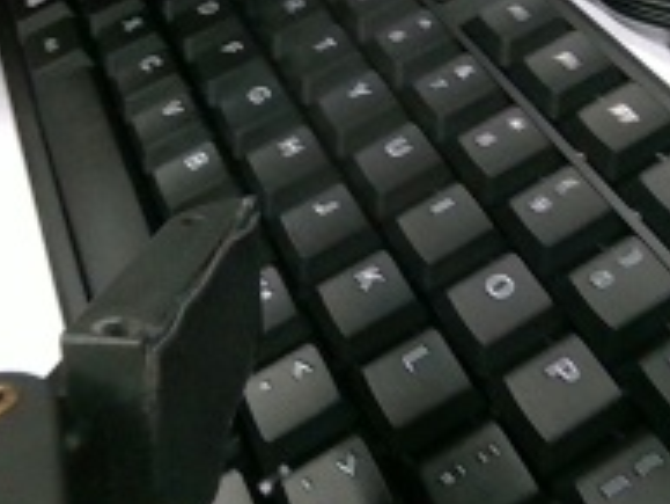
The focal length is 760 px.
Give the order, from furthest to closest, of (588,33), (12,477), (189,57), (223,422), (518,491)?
(189,57) → (588,33) → (518,491) → (223,422) → (12,477)

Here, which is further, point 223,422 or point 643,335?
point 643,335

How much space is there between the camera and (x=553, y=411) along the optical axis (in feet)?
0.380

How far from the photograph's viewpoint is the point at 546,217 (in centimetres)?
13.3

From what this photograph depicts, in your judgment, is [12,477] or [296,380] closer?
[12,477]

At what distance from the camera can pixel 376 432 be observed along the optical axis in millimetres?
128

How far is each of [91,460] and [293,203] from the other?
0.302 ft

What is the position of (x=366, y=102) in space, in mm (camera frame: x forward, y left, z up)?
(161, -7, 32)

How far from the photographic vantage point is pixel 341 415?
127mm

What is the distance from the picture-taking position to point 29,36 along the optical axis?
0.689ft

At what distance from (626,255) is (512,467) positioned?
0.041 metres

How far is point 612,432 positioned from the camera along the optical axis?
0.377ft

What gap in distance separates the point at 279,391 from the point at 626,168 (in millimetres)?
75

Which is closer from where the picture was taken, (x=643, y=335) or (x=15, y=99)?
(x=643, y=335)

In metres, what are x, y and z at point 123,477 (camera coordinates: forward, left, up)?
(0.067, 0.017, -0.019)

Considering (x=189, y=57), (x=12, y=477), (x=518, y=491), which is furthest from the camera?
(x=189, y=57)

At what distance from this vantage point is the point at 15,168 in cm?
20.6

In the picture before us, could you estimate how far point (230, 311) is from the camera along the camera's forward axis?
0.267 feet

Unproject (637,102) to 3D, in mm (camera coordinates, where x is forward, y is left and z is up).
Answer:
(140, -59, 29)

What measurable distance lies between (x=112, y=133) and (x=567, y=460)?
0.407 ft

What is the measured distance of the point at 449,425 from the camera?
0.122 metres

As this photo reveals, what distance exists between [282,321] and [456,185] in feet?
0.134
